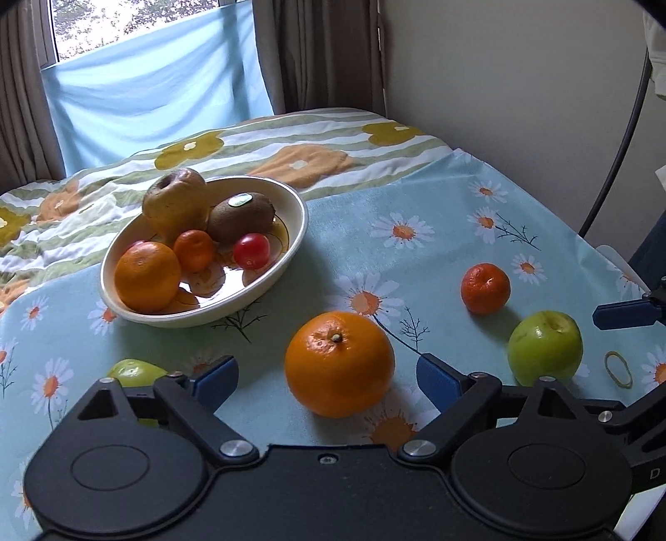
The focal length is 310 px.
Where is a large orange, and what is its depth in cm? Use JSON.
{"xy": [339, 362], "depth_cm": 14.7}
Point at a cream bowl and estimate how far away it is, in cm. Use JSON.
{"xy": [200, 316], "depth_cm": 19.0}
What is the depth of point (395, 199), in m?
0.328
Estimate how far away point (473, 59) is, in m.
0.705
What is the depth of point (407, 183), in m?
0.354
